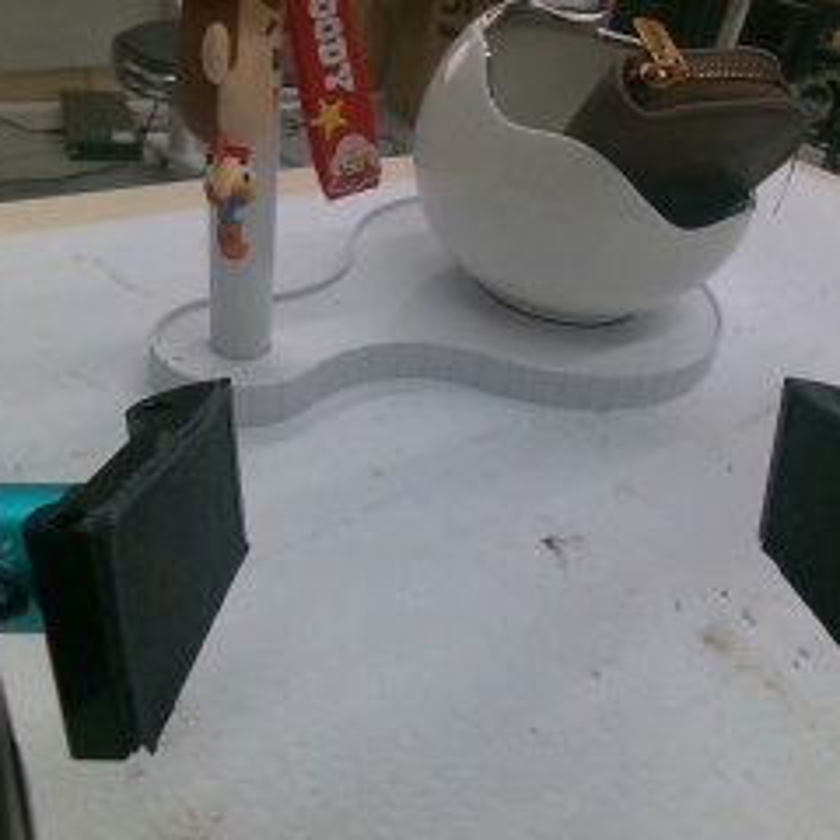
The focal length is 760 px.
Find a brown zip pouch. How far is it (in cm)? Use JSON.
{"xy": [684, 113], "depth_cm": 23.4}
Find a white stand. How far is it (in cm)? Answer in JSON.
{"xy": [432, 344], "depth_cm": 27.7}
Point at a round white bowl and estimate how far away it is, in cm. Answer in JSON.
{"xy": [572, 194], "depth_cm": 24.8}
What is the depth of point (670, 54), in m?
0.240
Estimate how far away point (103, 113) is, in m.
2.039
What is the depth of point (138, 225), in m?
0.339
